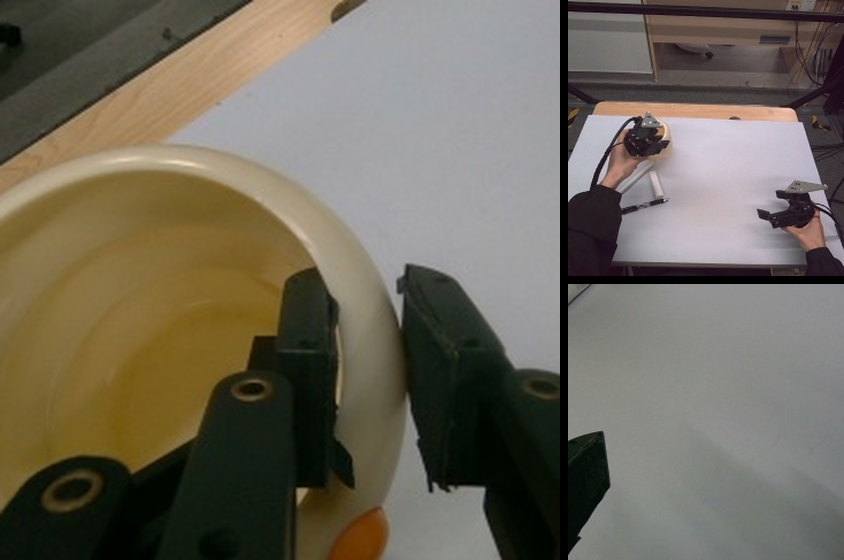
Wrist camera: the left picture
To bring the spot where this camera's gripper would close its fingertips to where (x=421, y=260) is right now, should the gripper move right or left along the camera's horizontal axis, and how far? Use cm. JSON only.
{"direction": "right", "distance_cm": 5.4}

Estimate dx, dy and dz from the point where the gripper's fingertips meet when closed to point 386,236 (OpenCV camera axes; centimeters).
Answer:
(3.8, -3.0, 14.7)

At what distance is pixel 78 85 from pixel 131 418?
1452 mm

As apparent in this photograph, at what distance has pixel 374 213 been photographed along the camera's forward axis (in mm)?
268

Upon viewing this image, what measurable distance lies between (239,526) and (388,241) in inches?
8.74

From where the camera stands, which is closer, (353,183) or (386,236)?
(386,236)

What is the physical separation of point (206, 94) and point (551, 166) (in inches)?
9.33

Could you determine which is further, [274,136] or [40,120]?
[40,120]

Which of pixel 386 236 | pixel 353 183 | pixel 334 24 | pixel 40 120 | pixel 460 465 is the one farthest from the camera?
pixel 40 120

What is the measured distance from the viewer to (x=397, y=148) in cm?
28.8

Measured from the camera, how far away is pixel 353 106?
310mm

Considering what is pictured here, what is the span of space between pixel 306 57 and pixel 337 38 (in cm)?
2.6

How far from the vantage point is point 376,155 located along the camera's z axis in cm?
28.8

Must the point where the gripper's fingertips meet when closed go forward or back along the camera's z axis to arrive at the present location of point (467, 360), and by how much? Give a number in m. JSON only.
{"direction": "back", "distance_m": 0.041}

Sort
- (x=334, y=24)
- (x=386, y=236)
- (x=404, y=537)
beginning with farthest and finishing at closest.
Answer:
(x=334, y=24) > (x=386, y=236) > (x=404, y=537)

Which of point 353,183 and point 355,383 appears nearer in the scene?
point 355,383

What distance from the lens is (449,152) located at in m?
0.280

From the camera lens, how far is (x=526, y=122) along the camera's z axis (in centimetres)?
28.2

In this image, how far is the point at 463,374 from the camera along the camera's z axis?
7.2cm

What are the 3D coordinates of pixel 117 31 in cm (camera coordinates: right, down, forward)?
(-47.0, -72.4, 150.1)

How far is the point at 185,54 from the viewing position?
0.395 m

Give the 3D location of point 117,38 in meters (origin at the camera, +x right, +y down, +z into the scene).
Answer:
(-0.464, -0.696, 1.484)

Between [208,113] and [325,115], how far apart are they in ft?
0.248

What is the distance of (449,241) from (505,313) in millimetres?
46

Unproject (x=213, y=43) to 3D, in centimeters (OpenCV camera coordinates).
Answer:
(-5.1, -18.5, 39.7)

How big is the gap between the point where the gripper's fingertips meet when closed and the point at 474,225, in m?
0.168

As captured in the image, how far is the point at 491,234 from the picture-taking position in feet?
0.821
